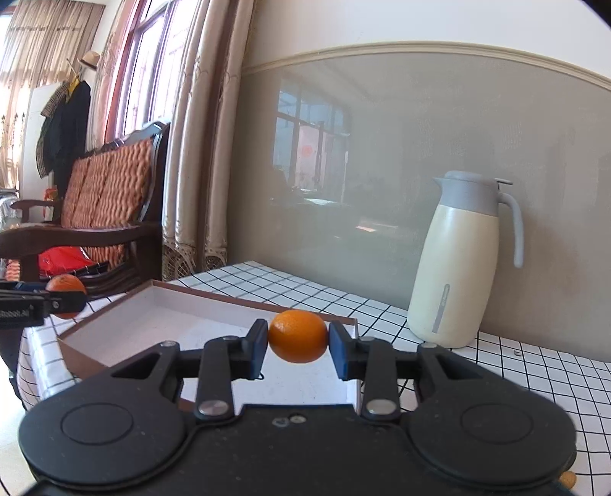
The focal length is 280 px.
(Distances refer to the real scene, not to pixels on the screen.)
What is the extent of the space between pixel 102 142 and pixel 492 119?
208.8cm

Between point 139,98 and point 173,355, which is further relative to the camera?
point 139,98

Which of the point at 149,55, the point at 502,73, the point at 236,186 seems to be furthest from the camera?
the point at 149,55

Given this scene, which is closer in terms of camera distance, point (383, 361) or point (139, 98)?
point (383, 361)

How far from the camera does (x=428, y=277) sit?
0.410 metres

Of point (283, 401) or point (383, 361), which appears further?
point (283, 401)

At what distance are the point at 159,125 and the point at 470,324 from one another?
113.2 centimetres

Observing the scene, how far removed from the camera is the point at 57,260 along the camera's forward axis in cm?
79.6

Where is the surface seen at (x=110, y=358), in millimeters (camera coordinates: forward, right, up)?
(284, -236, -124)

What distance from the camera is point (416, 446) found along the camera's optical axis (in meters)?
0.043

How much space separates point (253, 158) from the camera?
74.0cm

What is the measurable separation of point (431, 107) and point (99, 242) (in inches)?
34.01

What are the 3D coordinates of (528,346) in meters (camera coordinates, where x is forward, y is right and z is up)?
(0.389, 0.433, -0.165)

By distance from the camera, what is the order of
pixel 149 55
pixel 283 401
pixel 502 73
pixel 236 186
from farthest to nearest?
1. pixel 149 55
2. pixel 236 186
3. pixel 502 73
4. pixel 283 401

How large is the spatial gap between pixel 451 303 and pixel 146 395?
0.420 m

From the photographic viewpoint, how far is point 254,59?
2.284ft

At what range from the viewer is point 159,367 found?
7.1 cm

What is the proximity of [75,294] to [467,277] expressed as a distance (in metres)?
0.473

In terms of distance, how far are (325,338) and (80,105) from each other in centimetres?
256.5

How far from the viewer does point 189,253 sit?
0.735 m

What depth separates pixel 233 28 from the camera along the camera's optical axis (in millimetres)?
593

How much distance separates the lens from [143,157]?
2.703ft

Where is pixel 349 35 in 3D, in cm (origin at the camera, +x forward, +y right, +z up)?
(53.0, 12.4, 54.7)
